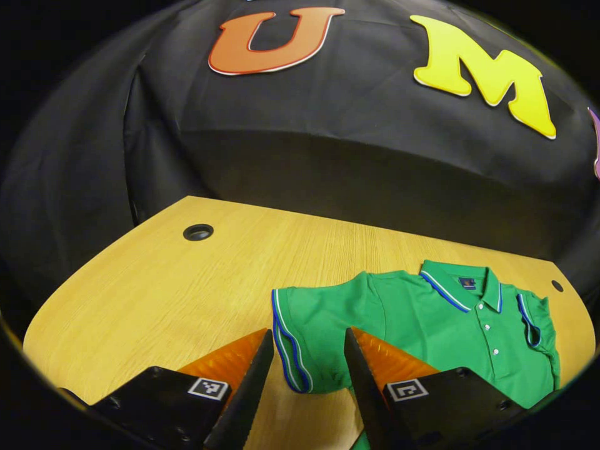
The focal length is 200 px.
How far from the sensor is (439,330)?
0.506ft

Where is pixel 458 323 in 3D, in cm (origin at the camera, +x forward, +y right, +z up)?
(15.6, 19.0, -13.5)

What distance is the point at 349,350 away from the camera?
4.40 inches

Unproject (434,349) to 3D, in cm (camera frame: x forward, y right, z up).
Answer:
(13.5, 14.0, -14.8)

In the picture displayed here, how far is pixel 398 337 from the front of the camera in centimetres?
15.8

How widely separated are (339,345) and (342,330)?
0.063ft

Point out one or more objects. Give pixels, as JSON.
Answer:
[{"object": "wooden table", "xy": [161, 294]}, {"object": "green polo shirt", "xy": [429, 325]}]

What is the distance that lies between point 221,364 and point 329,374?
10.2 cm

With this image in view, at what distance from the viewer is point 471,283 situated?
211mm

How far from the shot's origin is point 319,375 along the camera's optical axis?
12.5 centimetres

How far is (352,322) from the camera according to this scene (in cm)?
17.8

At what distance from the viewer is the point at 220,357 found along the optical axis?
3.53 inches

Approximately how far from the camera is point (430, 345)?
0.139m

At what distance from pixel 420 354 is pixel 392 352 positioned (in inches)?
3.67
